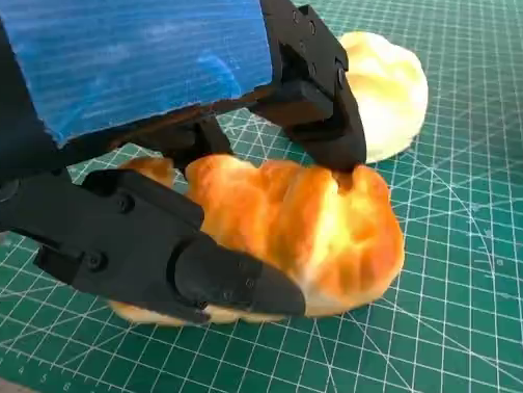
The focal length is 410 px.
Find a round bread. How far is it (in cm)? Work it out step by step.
Pixel: (385, 76)
Opposite edges: (376, 34), (403, 150)
Span in pixels = √((403 - 376)² + (150 - 34)²) = 119 px
True span ≈ 5.9 cm
Depth = focal length × true span / span in pixels = 410 × 5.9 / 119 = 20.3 cm
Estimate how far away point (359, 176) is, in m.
0.146
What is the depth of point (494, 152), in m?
0.222
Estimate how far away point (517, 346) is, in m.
0.149
